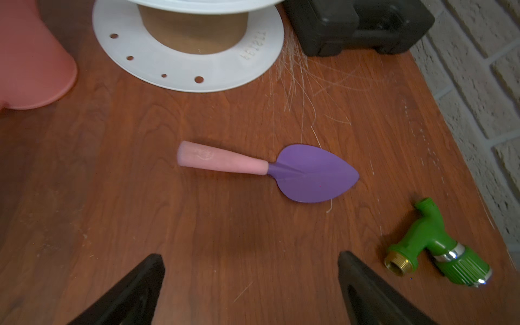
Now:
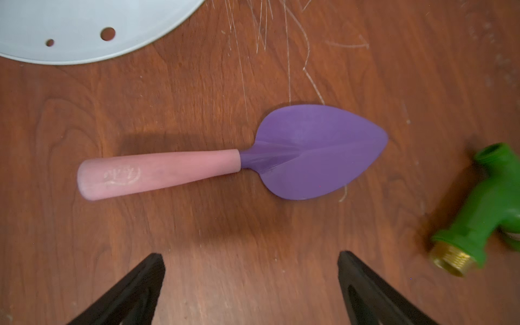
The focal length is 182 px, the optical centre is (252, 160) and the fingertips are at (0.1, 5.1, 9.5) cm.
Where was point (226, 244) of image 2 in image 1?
[248, 222]
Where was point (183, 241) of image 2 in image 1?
[219, 212]
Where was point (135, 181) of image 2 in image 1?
[209, 159]
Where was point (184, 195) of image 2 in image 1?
[225, 182]
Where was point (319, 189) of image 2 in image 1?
[314, 200]
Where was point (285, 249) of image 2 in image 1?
[287, 236]
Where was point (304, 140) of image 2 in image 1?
[308, 166]
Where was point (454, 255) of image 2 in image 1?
[399, 259]
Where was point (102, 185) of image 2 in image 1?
[192, 155]
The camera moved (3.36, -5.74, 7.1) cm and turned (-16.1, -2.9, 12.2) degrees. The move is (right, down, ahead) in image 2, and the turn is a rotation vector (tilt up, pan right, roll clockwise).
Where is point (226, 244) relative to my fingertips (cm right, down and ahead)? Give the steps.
Match in image 1: (248, 222)
Lens distortion: small
Corrected for the turn = (248, 222) rotated by (16.1, 2.9, -12.2) degrees = (264, 168)
Disparity in y = 168 - 244 = -76 px
Pixels from centre = 168 - 160 = 8 px
Depth = (focal length * move down - pixels from centre * move ahead) / disparity = (182 * (-5.74) - 8 * 7.1) / (-76) = (-1044.68 - 56.8) / (-76) = -1101.48 / (-76) = 14.5 cm
Right of the camera: about -2.0 cm
Down from the camera: about 6.3 cm
Offset = (right, down, depth) - fingertips = (-2.0, 6.3, 14.5) - (0.1, 5.1, 9.5) = (-2.1, 1.2, 5.0) cm
If I closed now, would that point be between the fingertips? no
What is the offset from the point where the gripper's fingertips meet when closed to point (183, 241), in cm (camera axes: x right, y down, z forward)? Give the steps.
Match in image 1: (219, 212)
Lens distortion: small
Corrected for the turn = (219, 212) rotated by (16.1, 2.9, -12.2) degrees = (235, 164)
Disparity in y = 164 - 241 = -77 px
Pixels from centre = 164 - 160 = 4 px
Depth = (focal length * move down - pixels from centre * move ahead) / disparity = (182 * (-5.74) - 4 * 7.1) / (-77) = (-1044.68 - 28.4) / (-77) = -1073.08 / (-77) = 13.9 cm
Right of the camera: about -5.2 cm
Down from the camera: about 5.8 cm
Offset = (right, down, depth) - fingertips = (-5.2, 5.8, 13.9) - (0.1, 5.1, 9.5) = (-5.3, 0.7, 4.4) cm
If I closed now, would that point be between the fingertips? no
